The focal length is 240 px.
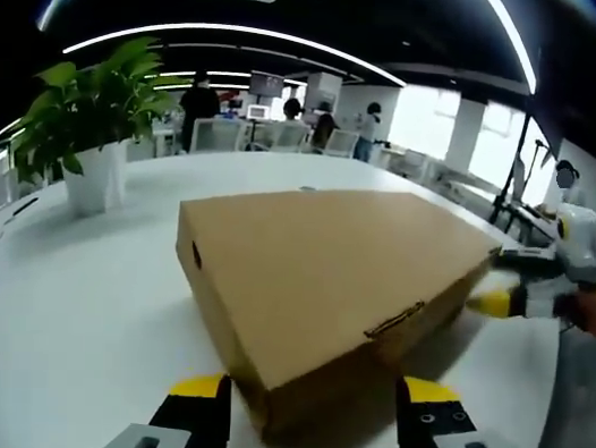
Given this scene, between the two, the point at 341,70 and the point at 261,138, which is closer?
the point at 261,138

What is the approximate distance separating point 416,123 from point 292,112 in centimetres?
343.3

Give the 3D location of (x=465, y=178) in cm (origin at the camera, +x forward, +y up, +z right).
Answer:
(372.2, 101.2, 311.0)

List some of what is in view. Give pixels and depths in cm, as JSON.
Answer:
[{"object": "closed shoe box", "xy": [325, 270], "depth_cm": 11.6}]

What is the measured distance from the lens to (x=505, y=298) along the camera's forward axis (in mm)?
156

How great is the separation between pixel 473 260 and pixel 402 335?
10.7 cm

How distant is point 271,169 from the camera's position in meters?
0.73

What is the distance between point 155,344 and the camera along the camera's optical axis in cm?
15.0

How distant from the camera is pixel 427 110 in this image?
415.1cm

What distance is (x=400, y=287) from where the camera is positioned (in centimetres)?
11.3

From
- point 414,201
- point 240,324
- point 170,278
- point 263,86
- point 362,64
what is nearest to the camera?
point 240,324

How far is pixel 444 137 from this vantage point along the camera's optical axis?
3985 mm

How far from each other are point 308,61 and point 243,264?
5.88 metres

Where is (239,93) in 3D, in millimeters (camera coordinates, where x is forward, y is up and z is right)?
(5732, 3601, -1601)

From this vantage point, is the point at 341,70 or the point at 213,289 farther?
the point at 341,70

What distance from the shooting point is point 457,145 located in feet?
12.47

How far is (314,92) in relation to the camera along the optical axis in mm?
3273

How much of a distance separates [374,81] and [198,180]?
5985mm
